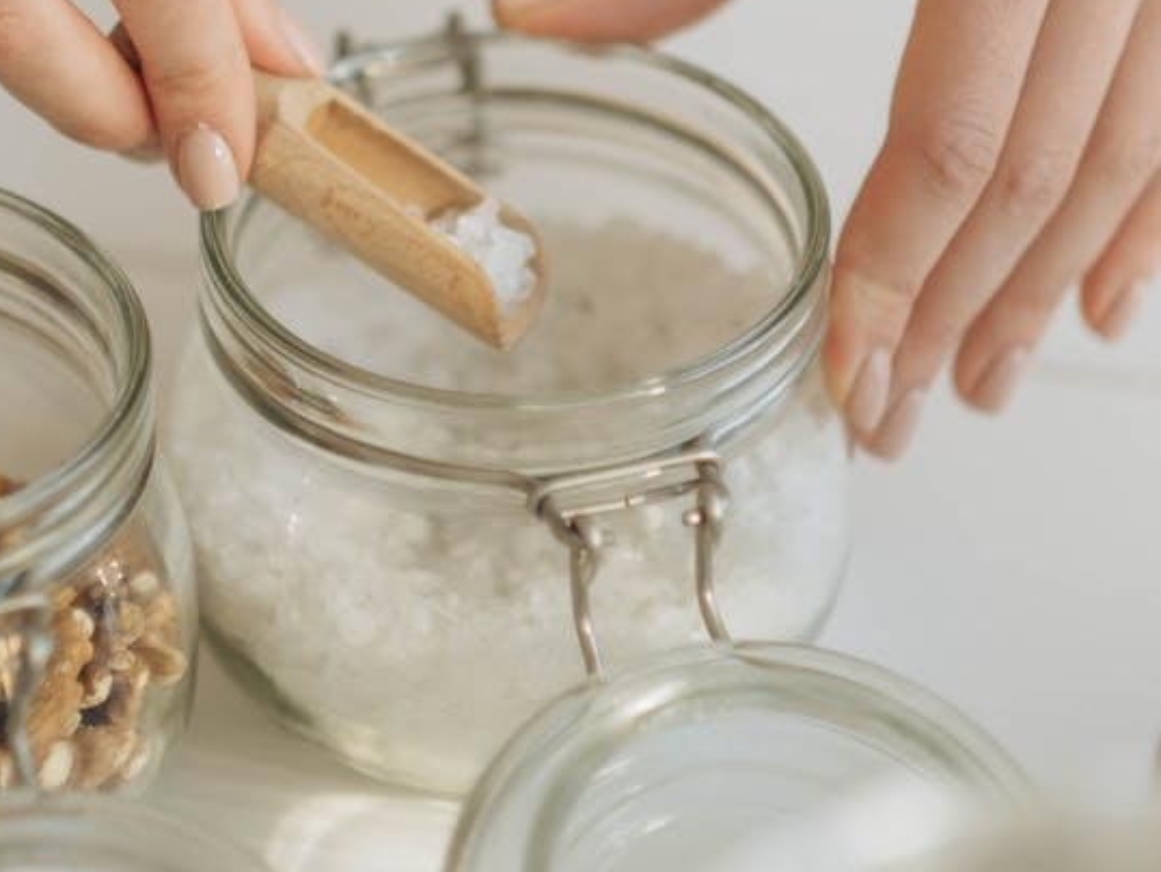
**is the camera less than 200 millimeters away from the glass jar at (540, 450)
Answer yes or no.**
No

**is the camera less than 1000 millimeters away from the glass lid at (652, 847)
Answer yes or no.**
Yes

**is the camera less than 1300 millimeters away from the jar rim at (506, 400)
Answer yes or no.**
Yes

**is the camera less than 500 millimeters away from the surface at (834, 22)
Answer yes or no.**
No

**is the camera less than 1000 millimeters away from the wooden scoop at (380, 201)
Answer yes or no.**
Yes

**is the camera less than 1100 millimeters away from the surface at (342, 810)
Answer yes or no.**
Yes

